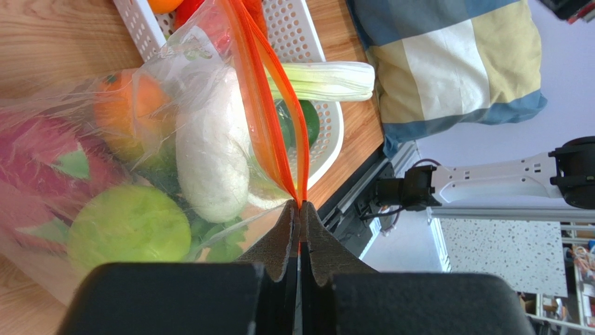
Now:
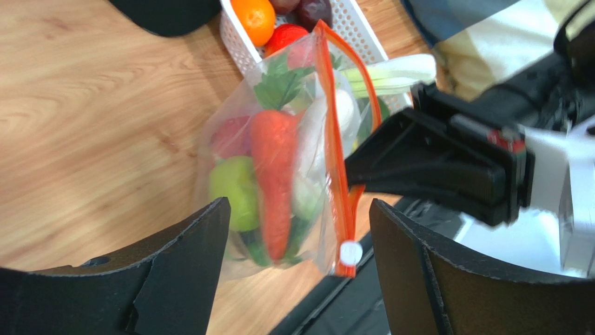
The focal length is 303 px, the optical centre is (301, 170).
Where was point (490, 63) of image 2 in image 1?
[418, 80]
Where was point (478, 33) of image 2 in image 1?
[412, 47]
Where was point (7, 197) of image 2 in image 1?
out of view
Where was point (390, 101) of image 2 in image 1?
[319, 106]
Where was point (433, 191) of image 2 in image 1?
moved
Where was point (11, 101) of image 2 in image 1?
out of view
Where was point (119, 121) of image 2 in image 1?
out of view
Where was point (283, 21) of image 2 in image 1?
out of view
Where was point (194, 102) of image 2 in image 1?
[48, 72]
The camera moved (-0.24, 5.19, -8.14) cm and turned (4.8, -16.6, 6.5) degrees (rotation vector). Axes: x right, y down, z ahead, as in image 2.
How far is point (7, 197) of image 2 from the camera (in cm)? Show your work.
Same point in image 1: out of view, so can't triangulate
Depth by eye ≈ 29.5 cm
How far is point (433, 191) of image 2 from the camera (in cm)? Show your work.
Same point in image 1: it moved, so can't triangulate
Depth by eye ≈ 21.0 cm
